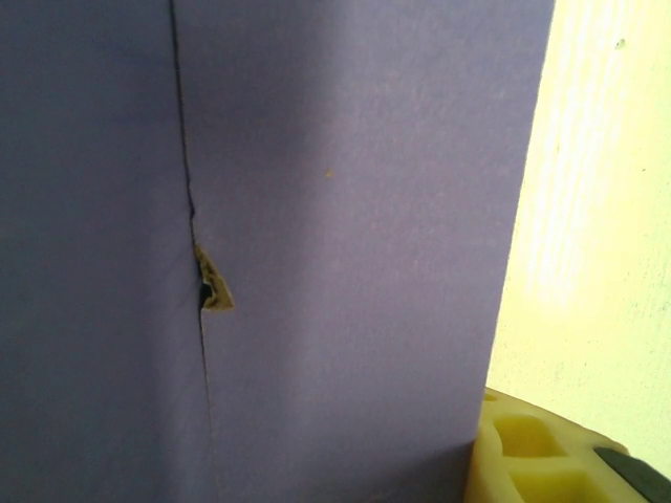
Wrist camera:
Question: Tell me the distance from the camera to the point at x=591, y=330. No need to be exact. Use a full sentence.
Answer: Judging by eye, the point at x=591, y=330 is 173 mm from the camera.

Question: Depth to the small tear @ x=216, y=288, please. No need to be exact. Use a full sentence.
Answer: The small tear @ x=216, y=288 appears at a camera distance of 56 mm.

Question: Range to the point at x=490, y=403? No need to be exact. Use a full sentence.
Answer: From the lens, the point at x=490, y=403 is about 77 mm away.

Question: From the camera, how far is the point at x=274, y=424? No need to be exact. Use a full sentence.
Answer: The distance between the lens and the point at x=274, y=424 is 61 mm.

